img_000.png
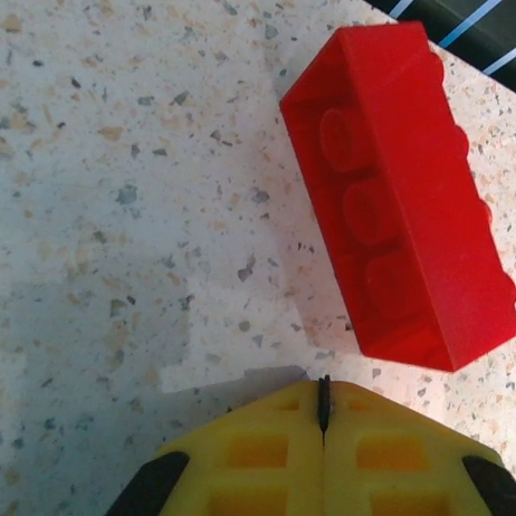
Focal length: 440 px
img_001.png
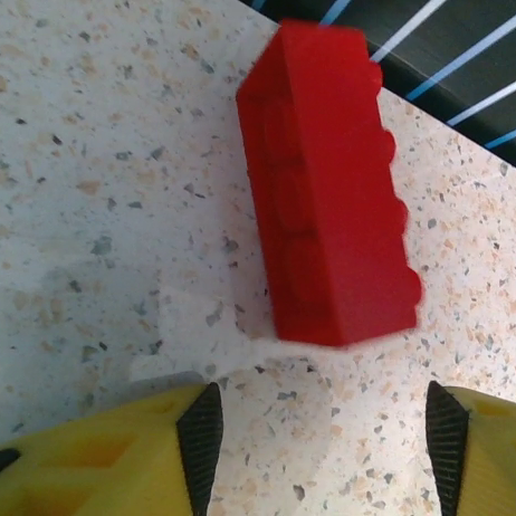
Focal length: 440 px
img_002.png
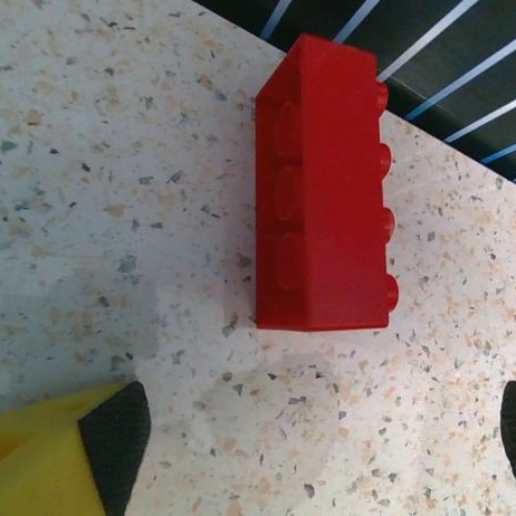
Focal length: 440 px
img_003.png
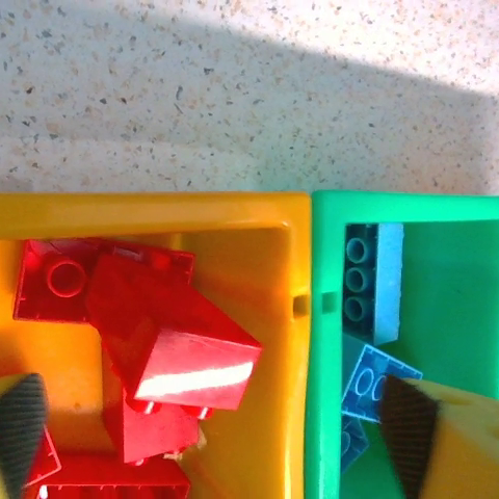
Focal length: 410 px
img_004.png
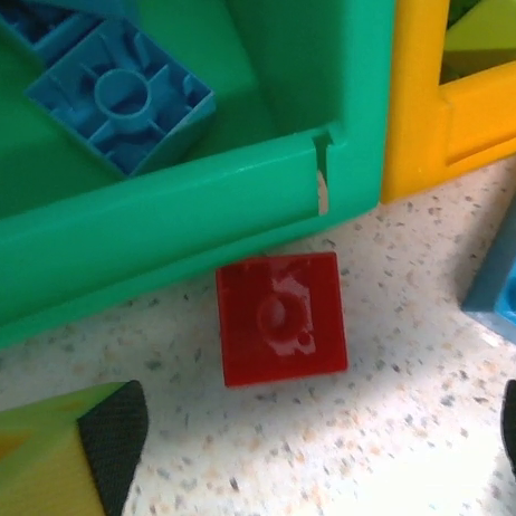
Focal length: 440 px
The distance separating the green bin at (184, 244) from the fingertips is 4.7 centimeters.
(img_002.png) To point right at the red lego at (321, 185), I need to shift 0.1 centimeters left and 4.2 centimeters up.
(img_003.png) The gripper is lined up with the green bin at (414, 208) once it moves 7.1 centimeters right and 2.1 centimeters up.
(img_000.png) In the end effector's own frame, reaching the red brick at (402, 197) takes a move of 1.4 centimeters right, 4.5 centimeters up and 0.7 centimeters forward.
